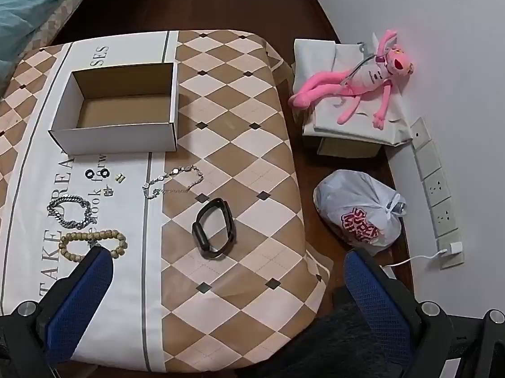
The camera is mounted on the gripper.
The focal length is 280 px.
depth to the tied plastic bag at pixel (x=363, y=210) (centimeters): 67
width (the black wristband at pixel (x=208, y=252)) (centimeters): 5
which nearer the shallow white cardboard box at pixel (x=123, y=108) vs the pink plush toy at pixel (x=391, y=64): shallow white cardboard box
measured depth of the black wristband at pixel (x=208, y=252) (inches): 13
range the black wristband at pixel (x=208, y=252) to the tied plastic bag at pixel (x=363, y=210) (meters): 0.52
